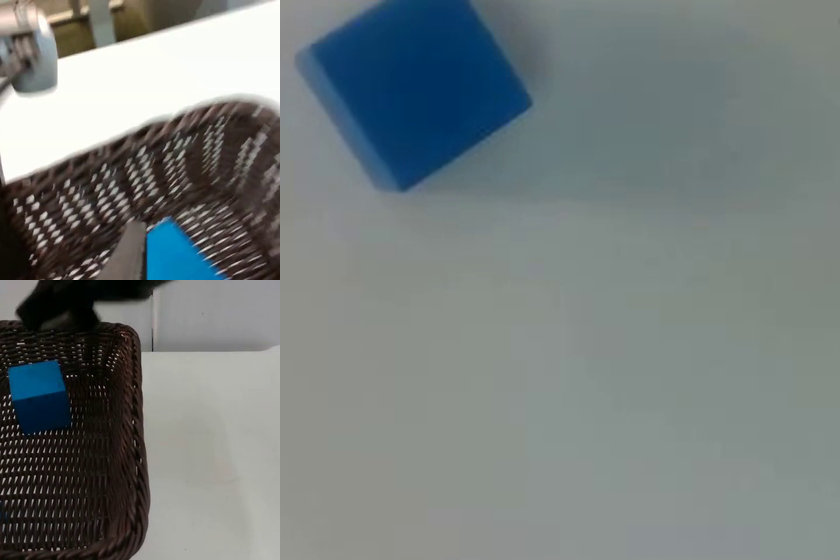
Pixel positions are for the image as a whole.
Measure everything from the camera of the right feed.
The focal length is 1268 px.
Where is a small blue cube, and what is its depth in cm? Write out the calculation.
Position in the image: (414, 79)
Edges: (339, 130), (489, 31)
Apparent size = √((489 − 339)² + (130 − 31)²) = 180 px
Actual size ≈ 3.5 cm
Distance = focal length × actual size ÷ apparent size = 1268 × 3.5 ÷ 180 = 24.7 cm
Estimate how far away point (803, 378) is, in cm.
30.1
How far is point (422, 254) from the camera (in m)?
0.27
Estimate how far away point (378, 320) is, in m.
0.26
